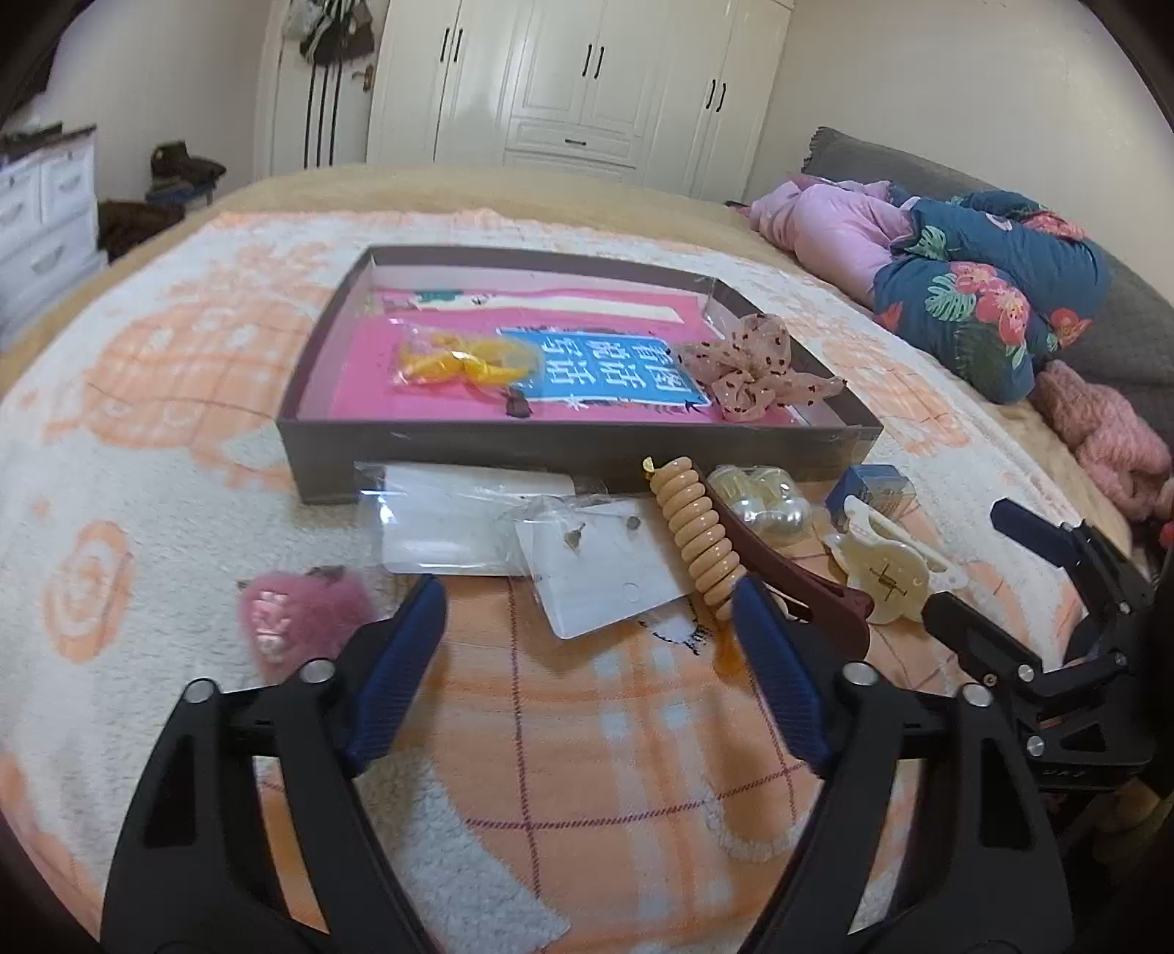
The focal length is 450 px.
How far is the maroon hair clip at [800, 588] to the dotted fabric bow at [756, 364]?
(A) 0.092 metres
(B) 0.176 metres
B
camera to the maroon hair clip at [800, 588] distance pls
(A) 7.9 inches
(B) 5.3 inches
B
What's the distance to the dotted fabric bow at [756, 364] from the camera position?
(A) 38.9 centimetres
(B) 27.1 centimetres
B
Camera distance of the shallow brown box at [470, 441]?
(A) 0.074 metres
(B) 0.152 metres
B
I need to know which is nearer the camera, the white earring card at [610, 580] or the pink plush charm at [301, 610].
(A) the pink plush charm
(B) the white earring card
A
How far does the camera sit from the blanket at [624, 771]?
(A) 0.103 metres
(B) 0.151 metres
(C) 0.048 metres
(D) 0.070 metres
A
